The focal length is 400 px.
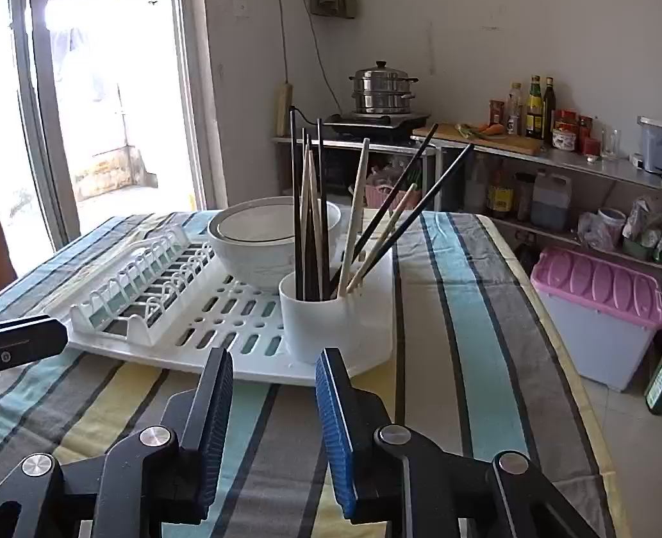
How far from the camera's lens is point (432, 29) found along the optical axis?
1501 mm

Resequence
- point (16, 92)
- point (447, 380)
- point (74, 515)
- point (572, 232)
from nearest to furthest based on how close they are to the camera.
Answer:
point (74, 515) → point (447, 380) → point (16, 92) → point (572, 232)

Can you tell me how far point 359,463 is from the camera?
7.6 cm

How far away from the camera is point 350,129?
4.881ft

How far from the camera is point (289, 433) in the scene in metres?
0.273

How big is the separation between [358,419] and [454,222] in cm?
59.9

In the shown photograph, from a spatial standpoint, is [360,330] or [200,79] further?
[200,79]

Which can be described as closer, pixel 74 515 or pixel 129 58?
pixel 74 515

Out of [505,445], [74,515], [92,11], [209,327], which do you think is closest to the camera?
[74,515]

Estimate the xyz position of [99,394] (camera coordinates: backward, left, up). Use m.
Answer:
(-0.294, 0.202, -0.115)

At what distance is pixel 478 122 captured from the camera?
155.5 centimetres

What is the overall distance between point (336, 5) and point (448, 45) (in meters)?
0.574

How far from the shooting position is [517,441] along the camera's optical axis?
254 mm

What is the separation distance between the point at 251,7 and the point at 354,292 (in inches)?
60.87

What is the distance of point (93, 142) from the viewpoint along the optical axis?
6.868 ft

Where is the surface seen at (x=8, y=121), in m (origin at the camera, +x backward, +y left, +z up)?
(-0.899, 1.034, 0.490)

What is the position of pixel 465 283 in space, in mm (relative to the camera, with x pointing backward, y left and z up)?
(-463, -165, -18)

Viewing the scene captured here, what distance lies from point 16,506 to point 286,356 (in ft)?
0.965

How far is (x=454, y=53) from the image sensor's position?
4.911 feet

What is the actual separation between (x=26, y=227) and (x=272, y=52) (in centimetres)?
121.6

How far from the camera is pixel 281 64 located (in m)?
1.564

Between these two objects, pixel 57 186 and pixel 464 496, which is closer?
pixel 464 496

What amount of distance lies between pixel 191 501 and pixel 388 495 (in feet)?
0.126
